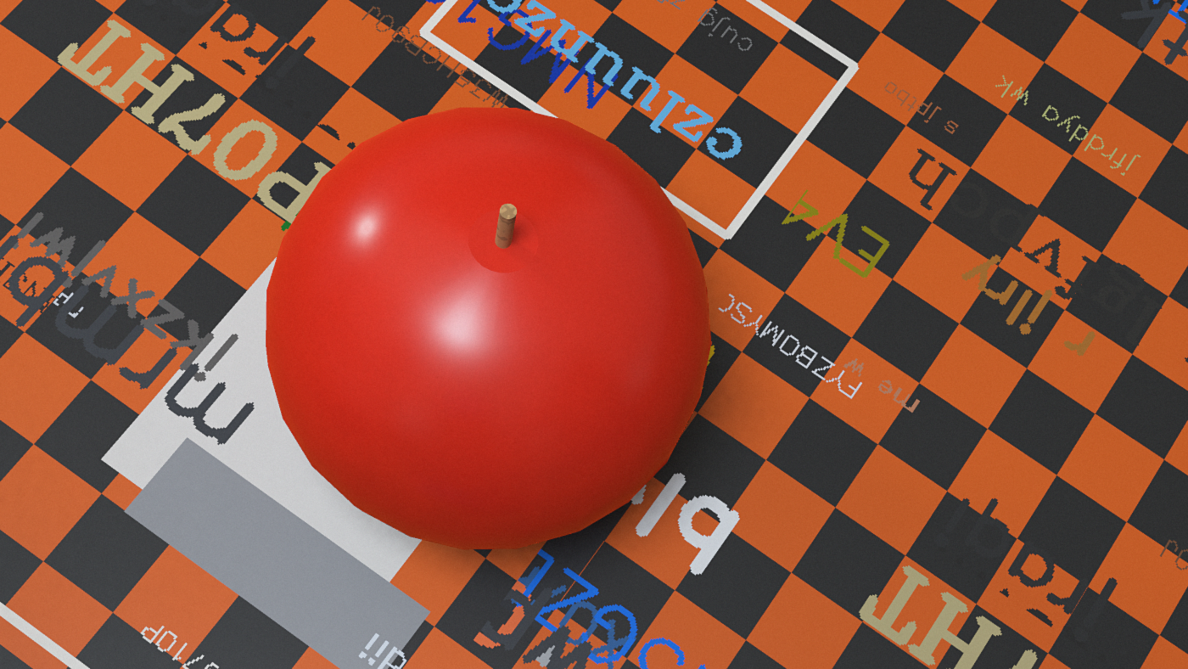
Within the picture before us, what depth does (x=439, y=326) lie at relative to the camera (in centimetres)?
29.2

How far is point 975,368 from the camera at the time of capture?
0.372 m

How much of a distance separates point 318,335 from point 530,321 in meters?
0.033

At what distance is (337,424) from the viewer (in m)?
0.302

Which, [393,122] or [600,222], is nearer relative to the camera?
[600,222]

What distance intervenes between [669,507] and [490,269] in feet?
0.257

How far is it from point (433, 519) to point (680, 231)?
61 mm

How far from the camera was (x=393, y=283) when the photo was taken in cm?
29.4

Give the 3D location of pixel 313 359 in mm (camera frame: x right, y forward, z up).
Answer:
(-43, 301, -4)

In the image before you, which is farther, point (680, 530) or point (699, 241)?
point (699, 241)

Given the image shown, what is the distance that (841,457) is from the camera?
362 millimetres

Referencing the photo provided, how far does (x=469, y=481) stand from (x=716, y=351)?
0.270 ft

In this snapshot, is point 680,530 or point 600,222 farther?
point 680,530

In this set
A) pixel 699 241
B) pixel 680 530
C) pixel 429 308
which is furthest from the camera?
pixel 699 241

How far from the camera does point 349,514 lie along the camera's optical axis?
0.347 metres

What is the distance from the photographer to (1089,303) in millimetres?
380

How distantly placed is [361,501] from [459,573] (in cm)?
3.8

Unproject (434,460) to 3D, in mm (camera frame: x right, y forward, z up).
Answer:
(-24, 297, -19)

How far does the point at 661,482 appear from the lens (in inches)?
14.00

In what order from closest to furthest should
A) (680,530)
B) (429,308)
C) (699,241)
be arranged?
(429,308)
(680,530)
(699,241)

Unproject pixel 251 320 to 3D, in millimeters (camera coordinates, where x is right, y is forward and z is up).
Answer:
(-62, 359, 3)

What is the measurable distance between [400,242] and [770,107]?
11.6cm

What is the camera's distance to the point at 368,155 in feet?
1.021
